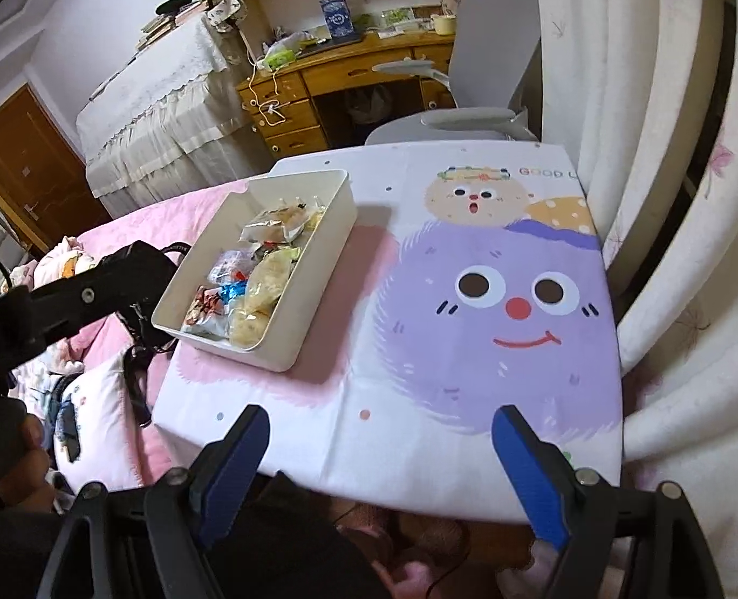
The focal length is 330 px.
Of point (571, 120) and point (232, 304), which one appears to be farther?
point (571, 120)

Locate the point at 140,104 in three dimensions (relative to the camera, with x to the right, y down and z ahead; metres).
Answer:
(-1.341, -1.166, 1.332)

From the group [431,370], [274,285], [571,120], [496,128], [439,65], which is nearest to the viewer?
[431,370]

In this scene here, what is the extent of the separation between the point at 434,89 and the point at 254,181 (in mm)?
1020

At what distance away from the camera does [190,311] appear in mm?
476

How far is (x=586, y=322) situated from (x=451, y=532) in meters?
0.730

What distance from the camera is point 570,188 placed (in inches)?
18.63

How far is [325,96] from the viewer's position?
1425 mm

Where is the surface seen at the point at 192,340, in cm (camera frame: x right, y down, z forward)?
(-24.8, 5.4, 41.3)

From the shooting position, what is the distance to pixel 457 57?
0.879 meters

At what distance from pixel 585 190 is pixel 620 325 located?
11.04 inches

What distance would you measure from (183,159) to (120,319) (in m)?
1.303

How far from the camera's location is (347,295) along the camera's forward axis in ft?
1.528

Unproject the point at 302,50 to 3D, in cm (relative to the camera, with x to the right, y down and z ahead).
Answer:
(-34.8, -127.0, 130.0)

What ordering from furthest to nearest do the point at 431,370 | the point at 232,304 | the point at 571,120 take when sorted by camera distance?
1. the point at 571,120
2. the point at 232,304
3. the point at 431,370

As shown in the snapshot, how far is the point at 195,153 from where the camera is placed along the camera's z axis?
4.952 ft

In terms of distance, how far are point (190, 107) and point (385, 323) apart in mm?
1602

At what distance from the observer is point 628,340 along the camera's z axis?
11.74 inches

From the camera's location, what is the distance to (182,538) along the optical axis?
0.051 meters

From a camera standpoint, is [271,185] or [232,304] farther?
[271,185]

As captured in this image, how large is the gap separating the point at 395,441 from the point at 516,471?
10.55 inches

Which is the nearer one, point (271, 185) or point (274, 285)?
point (274, 285)

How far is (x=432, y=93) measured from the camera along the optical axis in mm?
1192
